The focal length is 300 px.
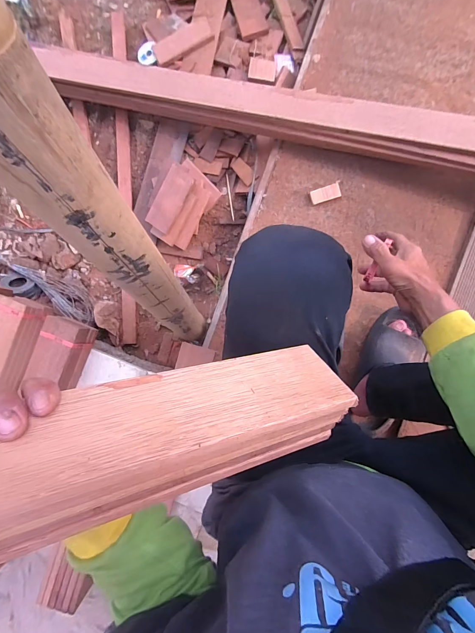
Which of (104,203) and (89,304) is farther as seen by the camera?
(89,304)

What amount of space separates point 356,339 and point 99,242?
1.841ft

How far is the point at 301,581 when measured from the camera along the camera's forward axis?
190 mm

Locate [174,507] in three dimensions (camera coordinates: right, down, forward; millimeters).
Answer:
(-117, 357, 545)

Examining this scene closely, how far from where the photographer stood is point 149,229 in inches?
29.38

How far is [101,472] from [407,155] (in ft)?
2.389

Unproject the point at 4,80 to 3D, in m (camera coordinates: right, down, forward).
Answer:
(-0.119, -0.120, 0.158)

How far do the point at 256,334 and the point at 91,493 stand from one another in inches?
6.87

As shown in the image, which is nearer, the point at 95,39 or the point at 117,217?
the point at 117,217

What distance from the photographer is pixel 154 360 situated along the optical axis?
76.2 centimetres

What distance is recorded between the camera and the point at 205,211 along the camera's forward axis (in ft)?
2.517

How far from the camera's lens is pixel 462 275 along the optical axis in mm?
641

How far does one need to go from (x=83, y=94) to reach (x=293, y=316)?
2.770 ft

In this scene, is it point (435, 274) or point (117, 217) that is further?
point (435, 274)

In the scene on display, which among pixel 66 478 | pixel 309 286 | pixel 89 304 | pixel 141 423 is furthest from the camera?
pixel 89 304

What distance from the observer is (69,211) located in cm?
24.1

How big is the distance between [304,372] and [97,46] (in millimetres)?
1033

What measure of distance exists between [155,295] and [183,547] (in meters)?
0.303

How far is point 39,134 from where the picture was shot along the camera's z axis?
18.6cm

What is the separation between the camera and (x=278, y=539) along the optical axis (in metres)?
0.236

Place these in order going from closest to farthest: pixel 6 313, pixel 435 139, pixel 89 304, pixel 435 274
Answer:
1. pixel 6 313
2. pixel 435 139
3. pixel 435 274
4. pixel 89 304

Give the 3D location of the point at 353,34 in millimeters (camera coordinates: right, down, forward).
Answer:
(258, -623, 703)

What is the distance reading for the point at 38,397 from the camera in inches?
6.63
